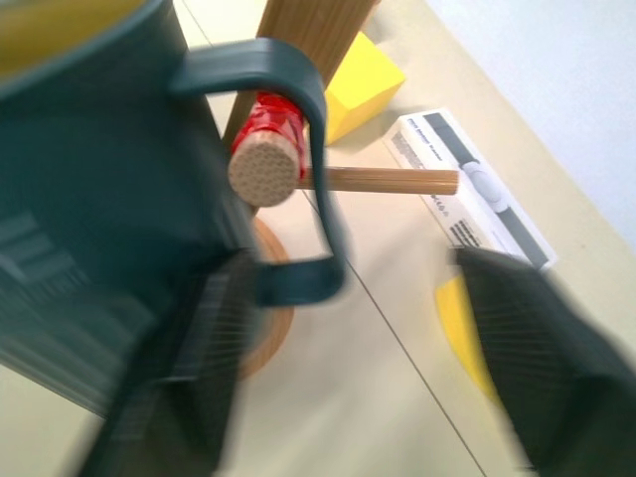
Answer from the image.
**Looking at the peg, how wide is it?**
~1.3 centimetres.

**Now find how far the handle is from the peg.**
~1.7 centimetres.

**What's the camera's distance to the peg?**
~6.4 centimetres.

